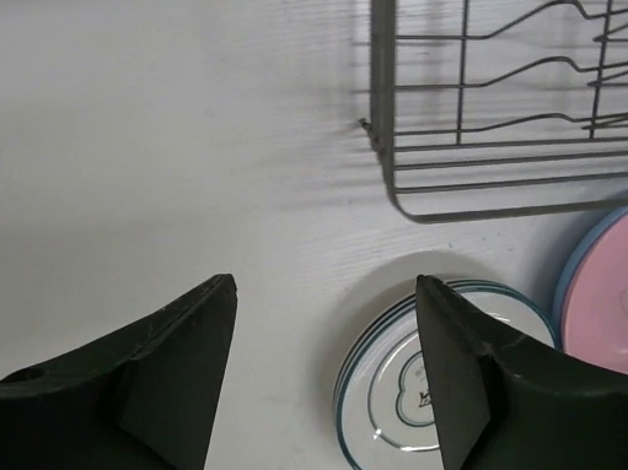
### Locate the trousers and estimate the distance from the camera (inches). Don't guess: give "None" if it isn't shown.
None

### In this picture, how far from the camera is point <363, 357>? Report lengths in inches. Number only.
15.1

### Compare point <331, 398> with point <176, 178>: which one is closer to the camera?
point <176, 178>

